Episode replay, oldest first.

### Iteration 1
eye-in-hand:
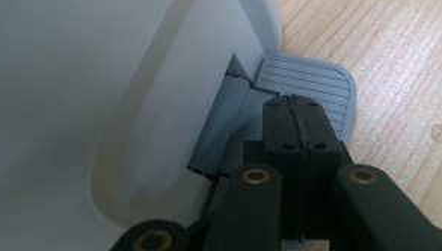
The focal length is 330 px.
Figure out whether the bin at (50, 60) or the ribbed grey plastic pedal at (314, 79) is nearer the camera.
bin

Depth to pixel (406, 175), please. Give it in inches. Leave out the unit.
4.1


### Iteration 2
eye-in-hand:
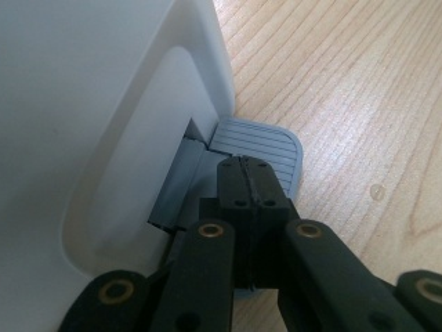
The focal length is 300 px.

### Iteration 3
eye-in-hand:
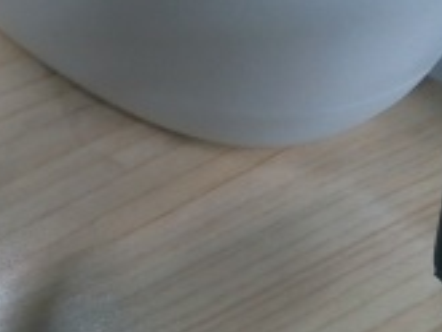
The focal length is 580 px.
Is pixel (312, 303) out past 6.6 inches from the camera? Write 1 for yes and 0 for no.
0

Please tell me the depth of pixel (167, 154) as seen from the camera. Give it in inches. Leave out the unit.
5.3

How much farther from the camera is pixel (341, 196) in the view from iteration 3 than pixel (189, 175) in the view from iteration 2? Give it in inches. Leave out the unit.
1.5

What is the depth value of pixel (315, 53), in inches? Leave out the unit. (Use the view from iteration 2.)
5.7

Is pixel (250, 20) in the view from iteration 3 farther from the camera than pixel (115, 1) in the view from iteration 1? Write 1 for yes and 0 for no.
1

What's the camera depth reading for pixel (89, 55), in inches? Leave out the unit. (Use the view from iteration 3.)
4.7

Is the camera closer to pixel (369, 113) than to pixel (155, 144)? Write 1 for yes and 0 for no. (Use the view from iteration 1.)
0

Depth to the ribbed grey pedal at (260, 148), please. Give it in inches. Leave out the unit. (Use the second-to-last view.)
4.8

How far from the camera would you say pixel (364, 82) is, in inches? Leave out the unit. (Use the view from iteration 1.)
4.7

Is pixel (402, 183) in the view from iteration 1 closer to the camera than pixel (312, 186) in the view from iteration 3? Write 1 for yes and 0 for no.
1

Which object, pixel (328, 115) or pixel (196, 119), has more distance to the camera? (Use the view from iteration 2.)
pixel (328, 115)

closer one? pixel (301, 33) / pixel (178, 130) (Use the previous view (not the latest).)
pixel (178, 130)

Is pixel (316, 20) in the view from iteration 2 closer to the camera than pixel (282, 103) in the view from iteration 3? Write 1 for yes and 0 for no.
0

